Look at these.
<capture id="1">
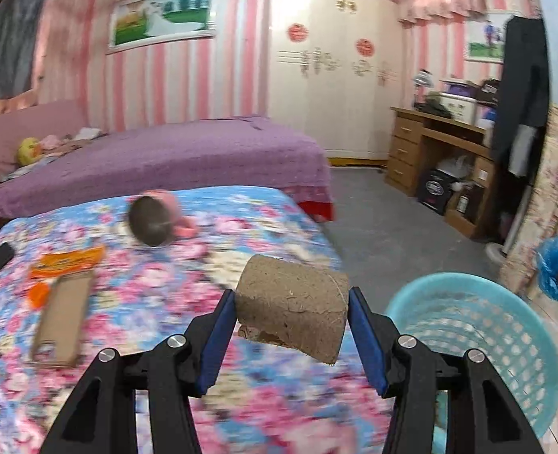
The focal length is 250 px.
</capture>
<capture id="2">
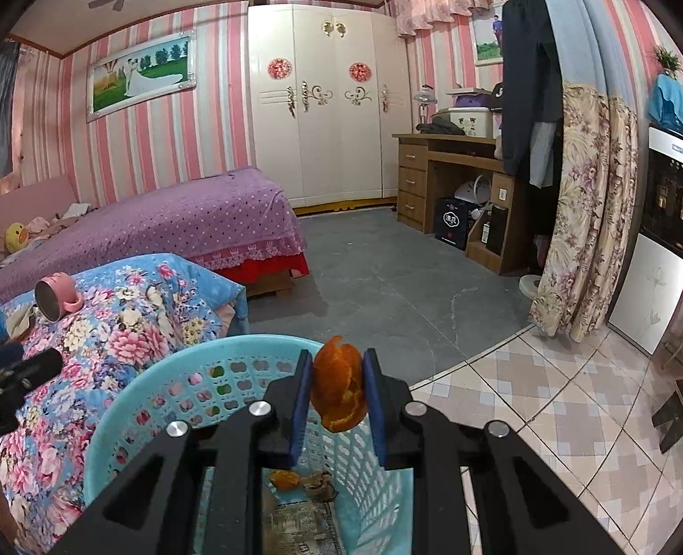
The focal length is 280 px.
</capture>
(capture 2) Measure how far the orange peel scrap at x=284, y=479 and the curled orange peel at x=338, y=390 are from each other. 299mm.
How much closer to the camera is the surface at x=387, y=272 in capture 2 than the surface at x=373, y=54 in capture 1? 603mm.
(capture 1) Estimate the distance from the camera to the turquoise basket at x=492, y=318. 233mm.
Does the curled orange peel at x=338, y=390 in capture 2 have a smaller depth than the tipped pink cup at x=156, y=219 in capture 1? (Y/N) Y.
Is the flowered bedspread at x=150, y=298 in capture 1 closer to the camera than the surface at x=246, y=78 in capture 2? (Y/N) Y.
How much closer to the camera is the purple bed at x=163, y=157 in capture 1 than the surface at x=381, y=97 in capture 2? 1333mm.
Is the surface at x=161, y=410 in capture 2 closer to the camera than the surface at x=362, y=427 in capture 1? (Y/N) N.
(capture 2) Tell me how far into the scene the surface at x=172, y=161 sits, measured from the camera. 2327mm.
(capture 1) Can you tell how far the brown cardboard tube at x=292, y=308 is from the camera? 111mm.
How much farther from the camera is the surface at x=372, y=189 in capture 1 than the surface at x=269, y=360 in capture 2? 1779mm.
